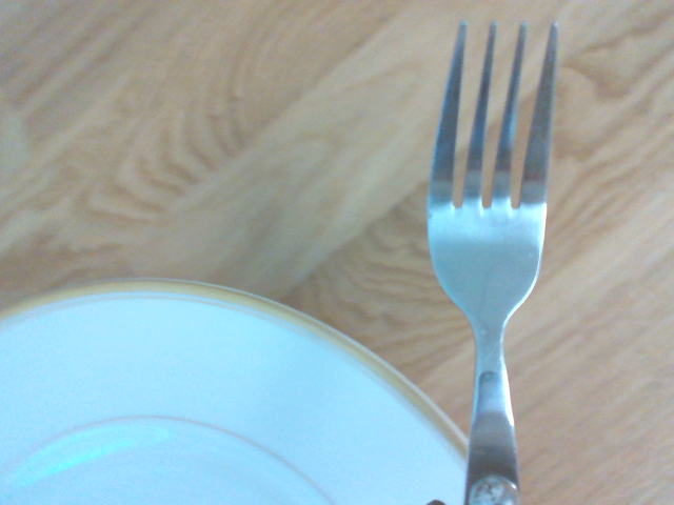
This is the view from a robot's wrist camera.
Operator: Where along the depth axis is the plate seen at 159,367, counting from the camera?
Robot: It's about 20.5 cm away.
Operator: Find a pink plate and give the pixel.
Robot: I can't find the pink plate in this picture.
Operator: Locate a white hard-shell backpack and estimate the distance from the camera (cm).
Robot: I don't see the white hard-shell backpack anywhere in the frame.
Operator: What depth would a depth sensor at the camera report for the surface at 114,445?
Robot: The camera is 21.1 cm from the surface at 114,445.
